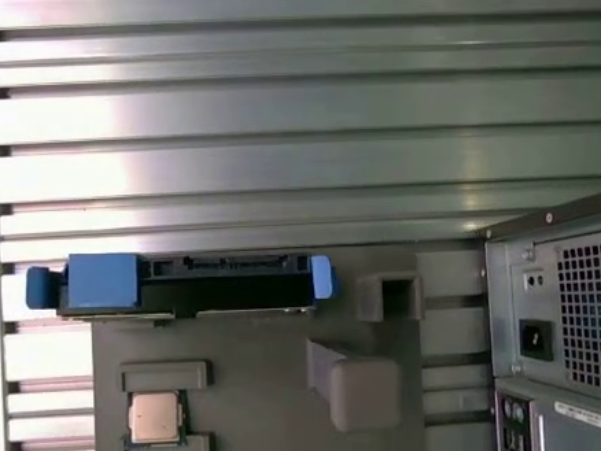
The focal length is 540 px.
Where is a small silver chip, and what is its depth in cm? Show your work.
Pixel: (154, 414)
Edge pixels: (129, 418), (181, 418)
Apparent span = 181 - 129 = 52 px
True span: about 3.3 cm
Distance from the camera = focal length * true span / apparent span = 540 * 3.3 / 52 = 34.3 cm
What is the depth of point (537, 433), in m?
0.309
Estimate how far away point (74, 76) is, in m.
0.368
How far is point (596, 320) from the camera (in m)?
0.276
